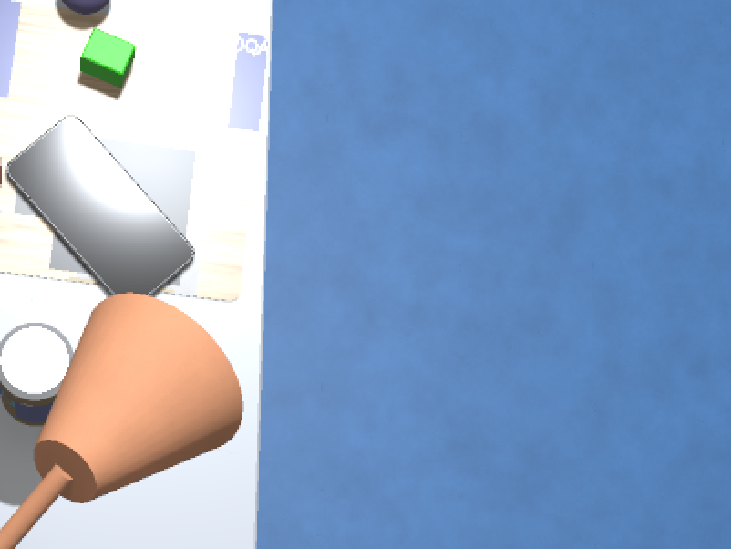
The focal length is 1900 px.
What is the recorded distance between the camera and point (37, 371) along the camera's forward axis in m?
1.256

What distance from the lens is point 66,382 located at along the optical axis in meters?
0.982

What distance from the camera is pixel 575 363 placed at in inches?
95.28

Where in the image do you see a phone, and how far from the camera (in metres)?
[99, 210], 1.414 metres

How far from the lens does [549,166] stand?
2472mm

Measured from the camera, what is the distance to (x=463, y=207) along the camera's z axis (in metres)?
2.442

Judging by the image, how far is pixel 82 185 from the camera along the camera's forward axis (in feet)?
4.645
